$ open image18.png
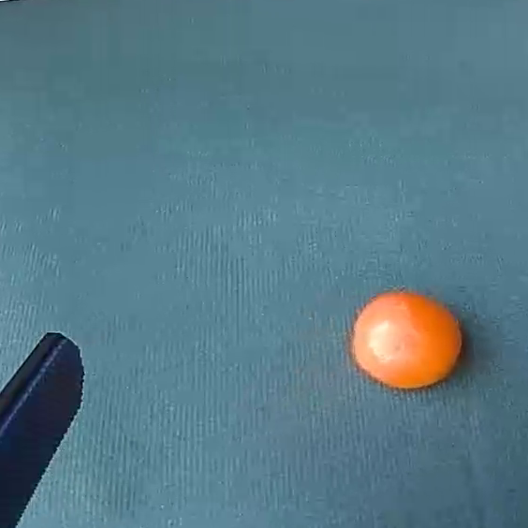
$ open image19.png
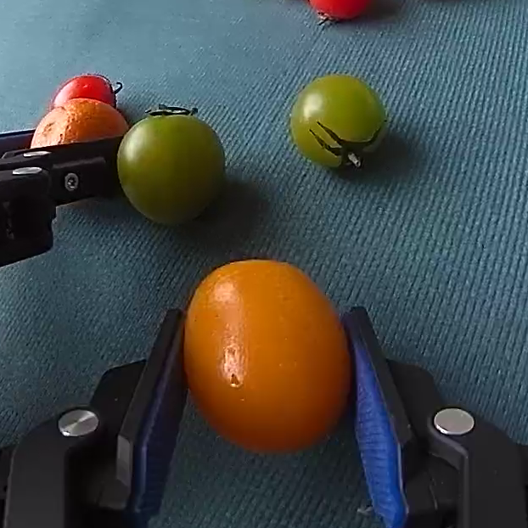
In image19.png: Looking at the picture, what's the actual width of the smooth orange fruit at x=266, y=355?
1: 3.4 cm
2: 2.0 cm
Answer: 1: 3.4 cm
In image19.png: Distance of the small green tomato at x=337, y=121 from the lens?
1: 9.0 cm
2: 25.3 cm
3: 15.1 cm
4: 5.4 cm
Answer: 3: 15.1 cm
